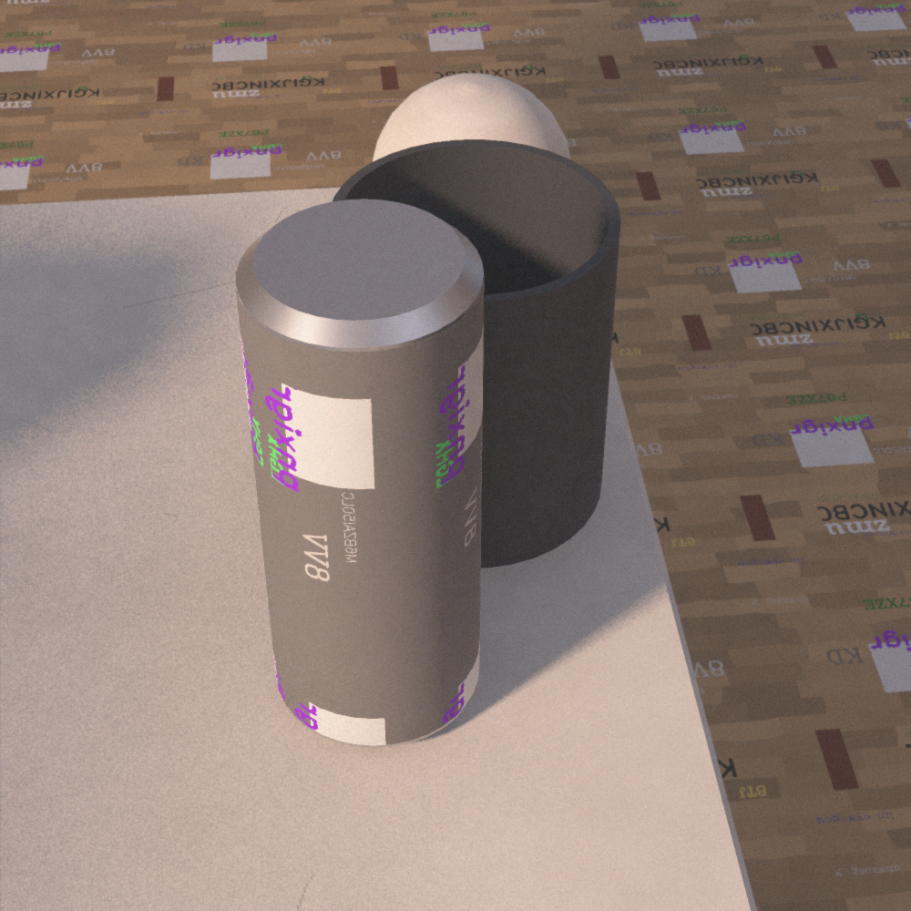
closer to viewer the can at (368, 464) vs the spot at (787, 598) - the can at (368, 464)
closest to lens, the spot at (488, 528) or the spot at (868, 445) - the spot at (488, 528)
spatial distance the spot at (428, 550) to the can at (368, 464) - 3.3 cm
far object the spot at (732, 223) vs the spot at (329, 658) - the spot at (732, 223)
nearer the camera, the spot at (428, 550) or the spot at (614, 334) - the spot at (428, 550)
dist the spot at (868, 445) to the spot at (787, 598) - 23.2 cm
